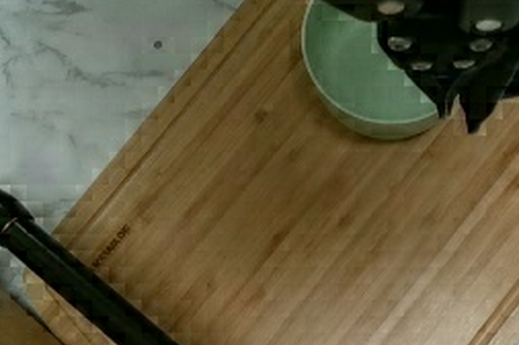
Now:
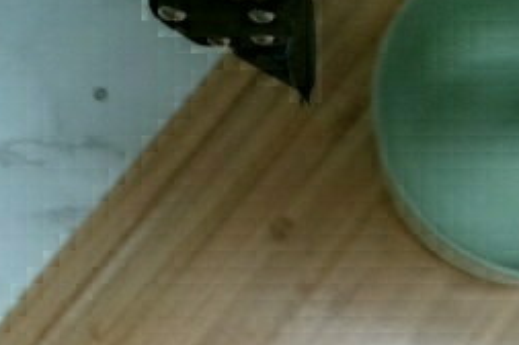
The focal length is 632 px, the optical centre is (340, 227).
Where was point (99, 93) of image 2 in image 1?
[157, 44]
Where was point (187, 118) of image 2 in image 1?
[208, 55]
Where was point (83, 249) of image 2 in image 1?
[151, 127]
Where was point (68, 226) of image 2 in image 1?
[140, 120]
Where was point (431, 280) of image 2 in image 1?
[343, 142]
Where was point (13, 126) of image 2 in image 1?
[107, 64]
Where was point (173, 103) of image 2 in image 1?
[199, 49]
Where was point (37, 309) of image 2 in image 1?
[127, 159]
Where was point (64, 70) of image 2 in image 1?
[136, 31]
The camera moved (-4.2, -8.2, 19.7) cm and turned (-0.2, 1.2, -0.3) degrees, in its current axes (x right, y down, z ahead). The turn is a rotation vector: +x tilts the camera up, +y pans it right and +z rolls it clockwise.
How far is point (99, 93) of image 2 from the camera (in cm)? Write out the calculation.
In image 1: (157, 44)
Lens distortion: small
Corrected for the turn = (157, 44) rotated by (0.2, -1.2, 0.3) degrees = (143, 39)
Parallax in y = 39 - 93 = -54 px
Pixels from centre = 39 - 227 = -188 px
Depth = (focal length * move down - pixels from centre * move ahead) / parallax = (632 * (-8.2) - (-188) * 19.7) / (-54) = (-5182.4 - (-3703.6)) / (-54) = -1478.8 / (-54) = 27.4 cm
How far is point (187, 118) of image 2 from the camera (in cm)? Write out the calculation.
In image 1: (208, 55)
Lens distortion: small
Corrected for the turn = (208, 55) rotated by (0.2, -1.2, 0.3) degrees = (195, 51)
Parallax in y = 51 - 118 = -67 px
Pixels from centre = 51 - 227 = -176 px
Depth = (focal length * move down - pixels from centre * move ahead) / parallax = (632 * (-8.2) - (-176) * 19.7) / (-67) = (-5182.4 - (-3467.2)) / (-67) = -1715.2 / (-67) = 25.6 cm
